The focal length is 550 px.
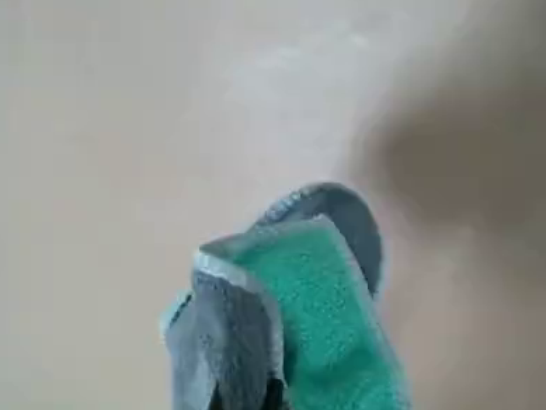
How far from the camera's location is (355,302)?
0.764ft

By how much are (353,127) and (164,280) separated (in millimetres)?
199

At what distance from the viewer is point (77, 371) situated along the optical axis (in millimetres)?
513

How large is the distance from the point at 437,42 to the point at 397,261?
141 mm

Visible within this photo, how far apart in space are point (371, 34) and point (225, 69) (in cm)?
9.4

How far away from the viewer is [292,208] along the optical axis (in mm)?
272

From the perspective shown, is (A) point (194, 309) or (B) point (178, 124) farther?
(B) point (178, 124)

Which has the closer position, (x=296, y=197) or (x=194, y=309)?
(x=194, y=309)

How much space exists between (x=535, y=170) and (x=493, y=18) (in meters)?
0.089

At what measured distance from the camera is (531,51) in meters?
0.291

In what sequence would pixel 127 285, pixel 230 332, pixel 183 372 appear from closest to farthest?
pixel 230 332 → pixel 183 372 → pixel 127 285

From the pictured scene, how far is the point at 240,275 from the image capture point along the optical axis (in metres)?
0.195

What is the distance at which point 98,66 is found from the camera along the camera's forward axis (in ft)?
1.247

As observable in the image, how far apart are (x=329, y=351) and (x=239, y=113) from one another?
0.188 m

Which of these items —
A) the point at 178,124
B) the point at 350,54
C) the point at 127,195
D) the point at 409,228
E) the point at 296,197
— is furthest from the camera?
the point at 127,195

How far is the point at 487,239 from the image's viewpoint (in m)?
0.338

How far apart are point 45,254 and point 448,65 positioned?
355 millimetres

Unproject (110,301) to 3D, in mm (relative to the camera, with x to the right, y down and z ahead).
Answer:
(-139, 83, 464)

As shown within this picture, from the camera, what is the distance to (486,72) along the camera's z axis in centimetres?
30.2

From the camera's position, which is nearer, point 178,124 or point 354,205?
point 354,205

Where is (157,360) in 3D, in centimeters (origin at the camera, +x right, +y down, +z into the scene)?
(-10.1, 13.6, 47.3)

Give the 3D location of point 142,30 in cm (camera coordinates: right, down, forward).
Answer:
(-8.5, -11.3, 35.9)

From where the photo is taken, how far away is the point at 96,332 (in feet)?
1.589
